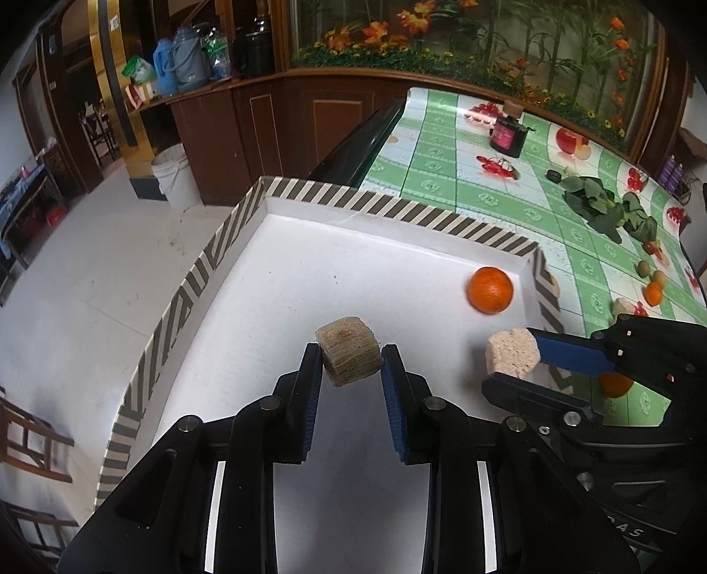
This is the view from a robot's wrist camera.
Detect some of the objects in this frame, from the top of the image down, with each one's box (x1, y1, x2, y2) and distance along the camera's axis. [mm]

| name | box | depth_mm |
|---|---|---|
| dark glass bottle | [490, 100, 529, 158] | 327 |
| white plastic bucket | [152, 143, 202, 211] | 1237 |
| orange fruit | [466, 267, 513, 314] | 159 |

